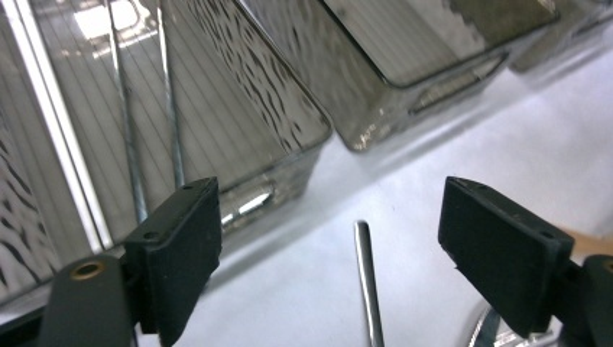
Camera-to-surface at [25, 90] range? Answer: It's 215 mm away.
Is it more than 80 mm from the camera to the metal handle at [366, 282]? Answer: yes
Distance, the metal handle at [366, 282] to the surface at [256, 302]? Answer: Straight line: 68 mm.
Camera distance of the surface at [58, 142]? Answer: It's about 203 mm away.
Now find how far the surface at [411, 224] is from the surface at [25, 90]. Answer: Somewhere around 282 mm.
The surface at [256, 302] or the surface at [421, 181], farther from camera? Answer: I think the surface at [421, 181].
